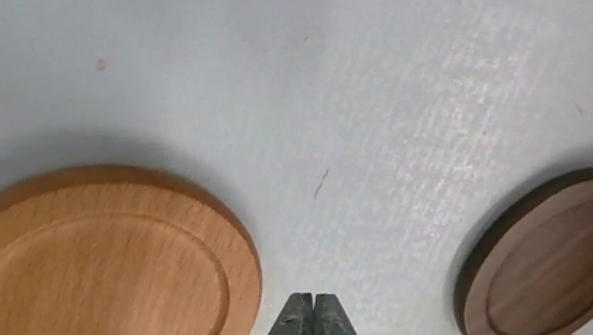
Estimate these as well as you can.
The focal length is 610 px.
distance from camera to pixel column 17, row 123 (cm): 14
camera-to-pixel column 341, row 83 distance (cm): 16
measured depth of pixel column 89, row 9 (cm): 14
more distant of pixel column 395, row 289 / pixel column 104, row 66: pixel column 395, row 289
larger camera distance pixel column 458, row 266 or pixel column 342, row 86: pixel column 458, row 266
